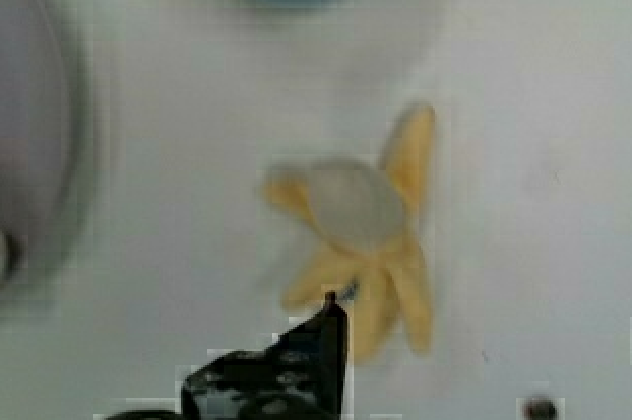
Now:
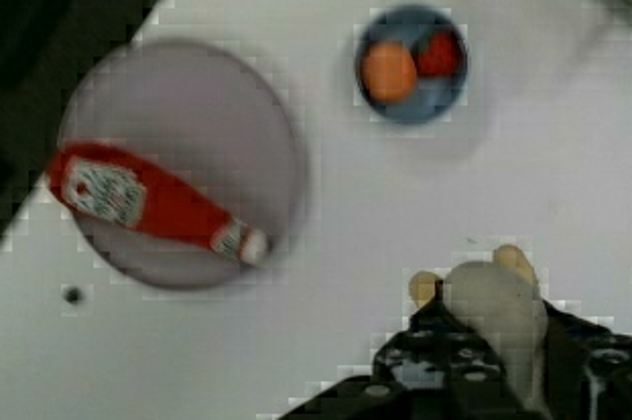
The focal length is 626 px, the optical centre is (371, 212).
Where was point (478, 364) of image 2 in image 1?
on the gripper
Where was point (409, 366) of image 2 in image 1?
on the gripper
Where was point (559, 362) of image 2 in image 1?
on the gripper
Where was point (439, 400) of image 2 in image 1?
on the gripper
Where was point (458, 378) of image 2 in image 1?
on the gripper
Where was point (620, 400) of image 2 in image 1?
on the gripper
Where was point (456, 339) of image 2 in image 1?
on the gripper
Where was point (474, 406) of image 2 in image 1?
on the gripper
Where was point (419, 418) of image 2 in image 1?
on the gripper
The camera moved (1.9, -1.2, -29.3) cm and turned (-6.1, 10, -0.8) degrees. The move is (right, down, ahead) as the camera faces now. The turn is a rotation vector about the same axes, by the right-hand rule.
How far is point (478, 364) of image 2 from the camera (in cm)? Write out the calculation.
Match in image 1: it moves with the camera, so can't triangulate
Estimated depth ≈ 12.2 cm
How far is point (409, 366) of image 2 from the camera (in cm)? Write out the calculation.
Match in image 1: it moves with the camera, so can't triangulate
Estimated depth ≈ 11.9 cm
